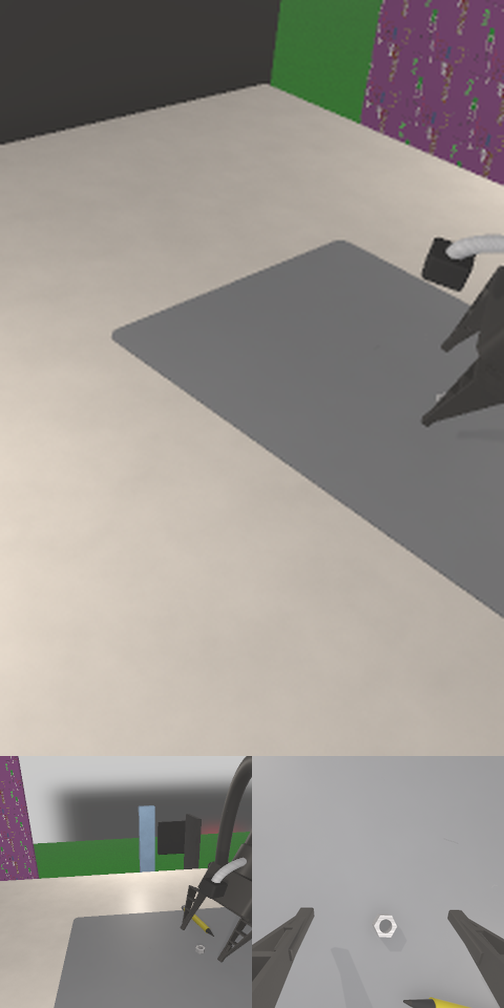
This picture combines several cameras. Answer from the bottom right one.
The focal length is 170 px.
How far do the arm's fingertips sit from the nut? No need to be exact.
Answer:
Around 0.03 m
